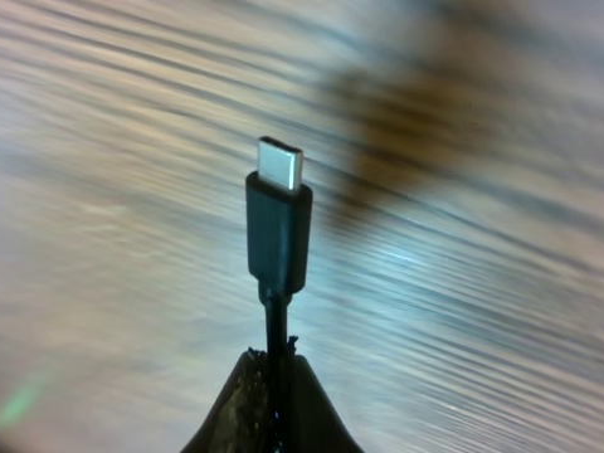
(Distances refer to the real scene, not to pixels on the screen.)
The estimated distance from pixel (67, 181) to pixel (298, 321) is 9 centimeters.
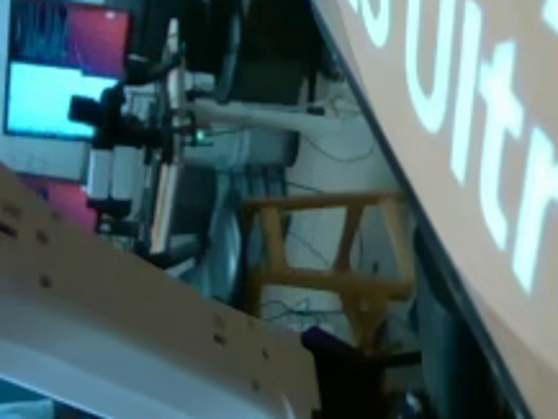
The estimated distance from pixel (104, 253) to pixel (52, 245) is 3 centimeters.
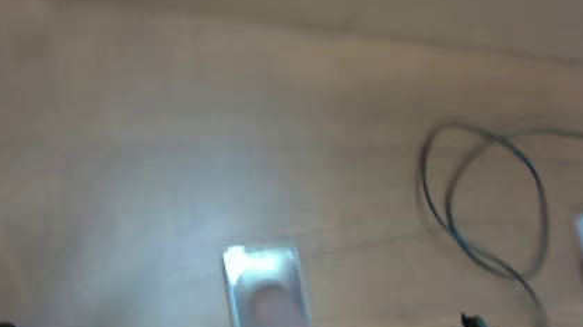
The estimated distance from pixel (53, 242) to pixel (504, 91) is 64 centimeters.
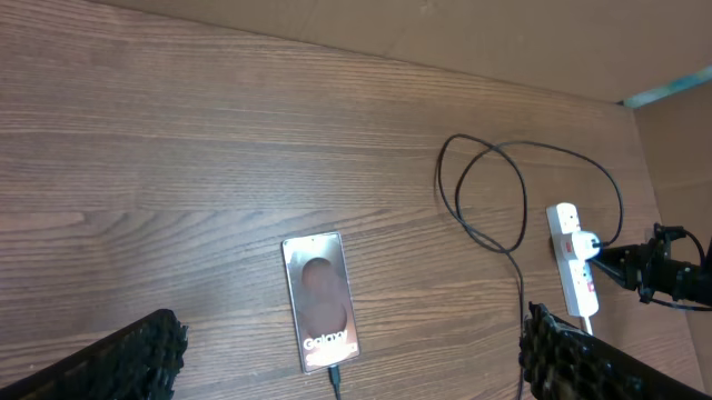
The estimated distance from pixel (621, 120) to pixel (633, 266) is 48 centimeters.
